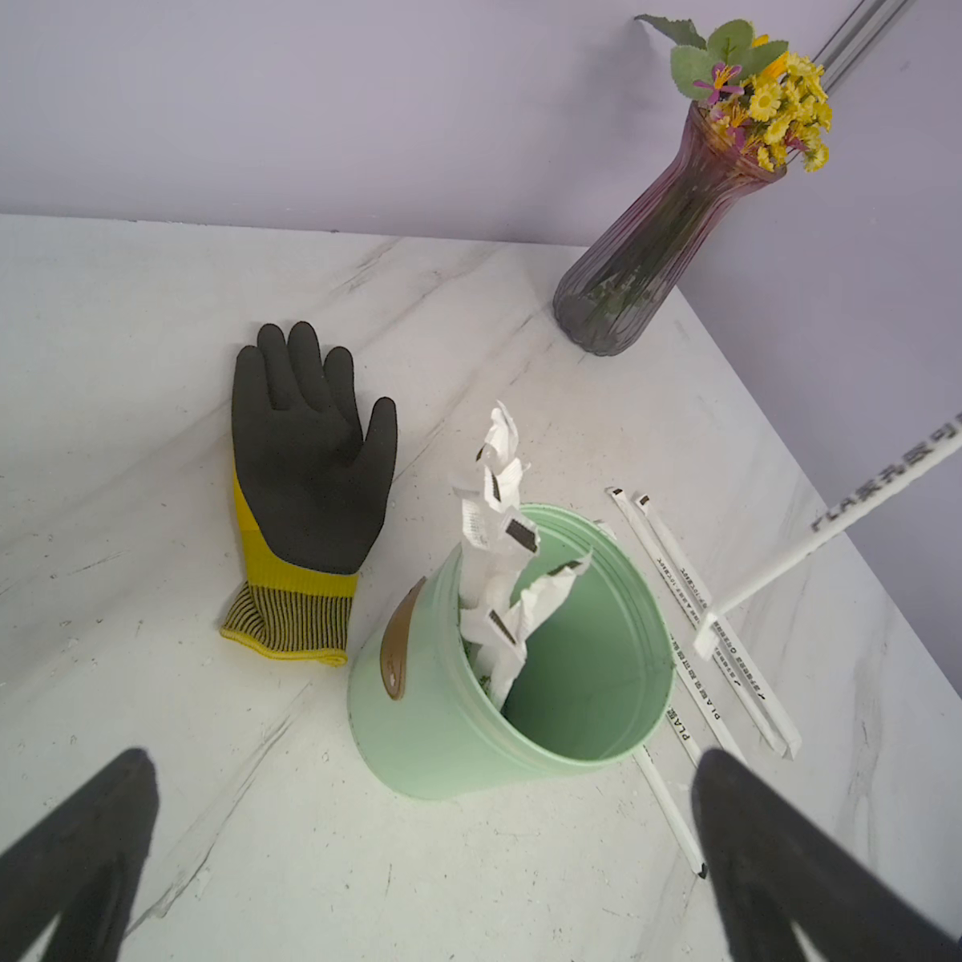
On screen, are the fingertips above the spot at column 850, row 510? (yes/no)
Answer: No.
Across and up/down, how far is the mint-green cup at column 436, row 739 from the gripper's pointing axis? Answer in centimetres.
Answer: The alignment correction needed for the mint-green cup at column 436, row 739 in the tool frame is 0.2 cm to the right and 11.2 cm down.
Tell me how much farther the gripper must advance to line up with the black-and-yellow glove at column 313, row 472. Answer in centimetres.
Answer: That'd be 27.0 cm.
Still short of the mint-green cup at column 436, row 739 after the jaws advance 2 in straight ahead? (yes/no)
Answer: yes
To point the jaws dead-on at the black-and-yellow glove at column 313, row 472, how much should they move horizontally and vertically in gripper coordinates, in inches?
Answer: You'd move 3.2 in to the left and 3.1 in down.
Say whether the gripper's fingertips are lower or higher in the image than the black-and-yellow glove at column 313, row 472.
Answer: The gripper's fingertips are lower in the image.
